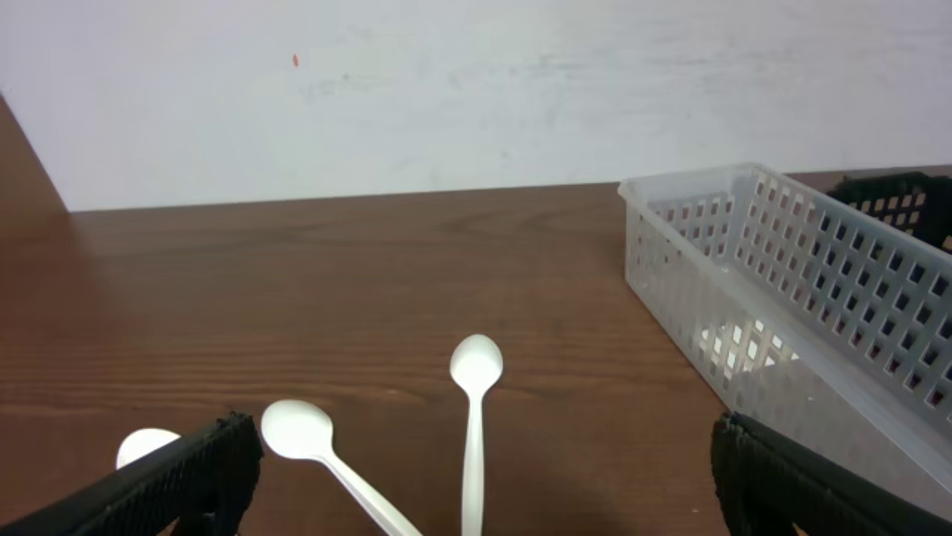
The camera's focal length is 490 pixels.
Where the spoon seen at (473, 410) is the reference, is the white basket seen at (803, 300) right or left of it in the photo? right
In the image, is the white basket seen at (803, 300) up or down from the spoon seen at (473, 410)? up
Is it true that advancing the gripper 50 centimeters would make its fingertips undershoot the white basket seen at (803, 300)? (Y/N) N
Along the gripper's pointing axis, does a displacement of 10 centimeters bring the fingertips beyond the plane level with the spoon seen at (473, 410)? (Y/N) N
